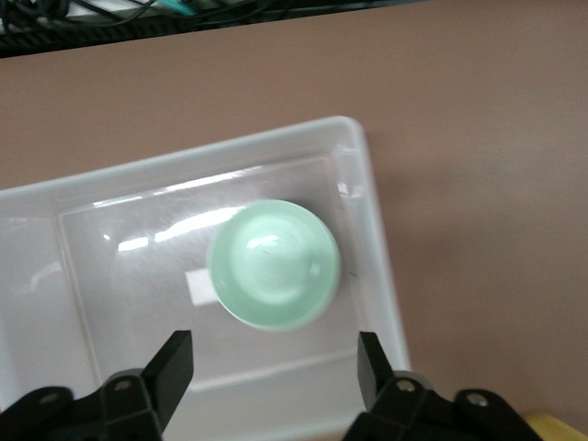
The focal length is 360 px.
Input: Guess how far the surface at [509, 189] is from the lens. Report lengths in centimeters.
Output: around 36.7 centimeters
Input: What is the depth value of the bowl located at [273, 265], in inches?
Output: around 14.6 inches
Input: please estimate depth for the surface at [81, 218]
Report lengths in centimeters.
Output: around 36.7 centimeters
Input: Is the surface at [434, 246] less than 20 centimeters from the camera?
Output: no
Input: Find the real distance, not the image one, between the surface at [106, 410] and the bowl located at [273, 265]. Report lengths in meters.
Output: around 0.274 meters
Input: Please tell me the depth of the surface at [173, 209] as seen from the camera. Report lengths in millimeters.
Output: around 367 millimeters
